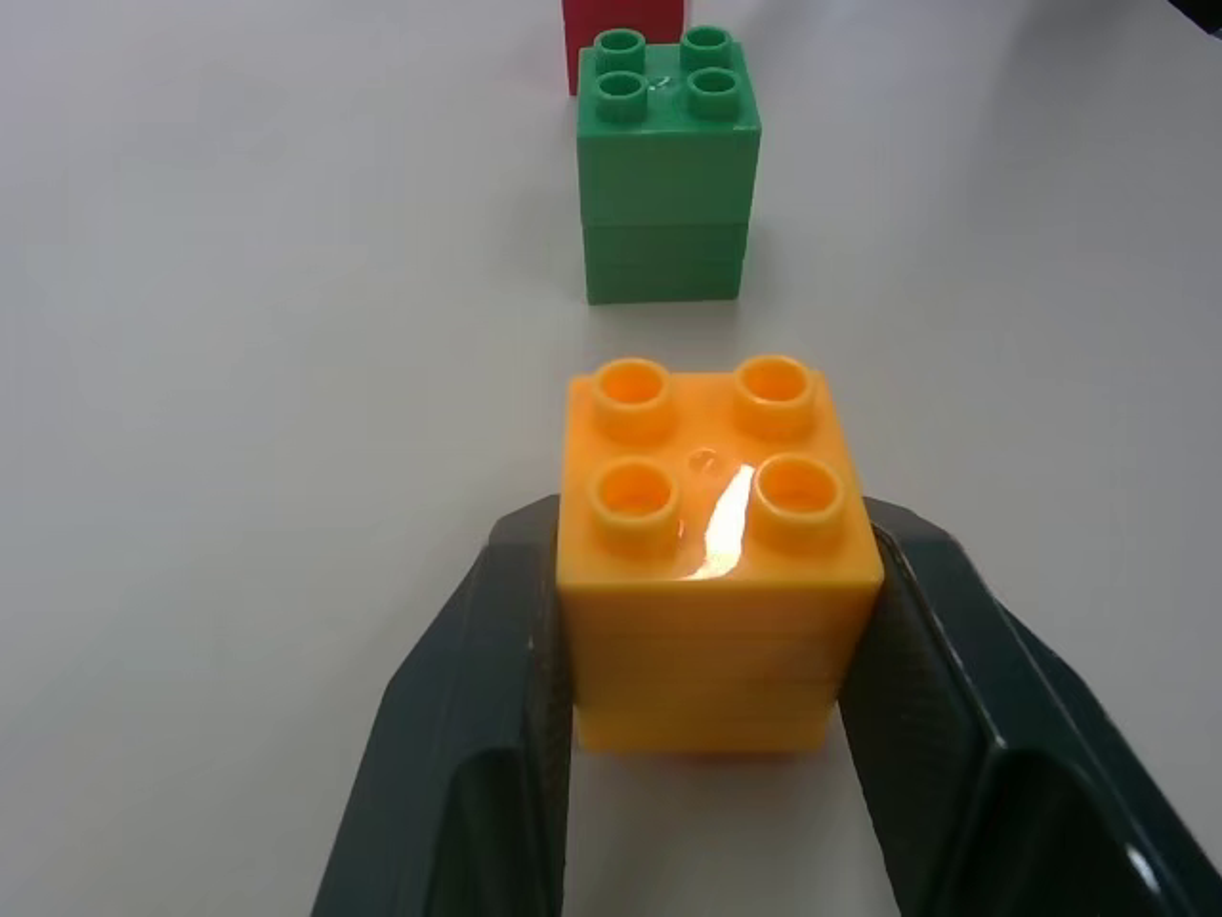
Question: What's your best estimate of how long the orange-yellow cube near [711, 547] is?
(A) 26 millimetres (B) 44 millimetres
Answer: B

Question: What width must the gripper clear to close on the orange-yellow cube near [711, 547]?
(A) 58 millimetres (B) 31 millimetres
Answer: B

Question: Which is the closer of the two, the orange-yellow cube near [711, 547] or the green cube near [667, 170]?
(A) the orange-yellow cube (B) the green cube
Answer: A

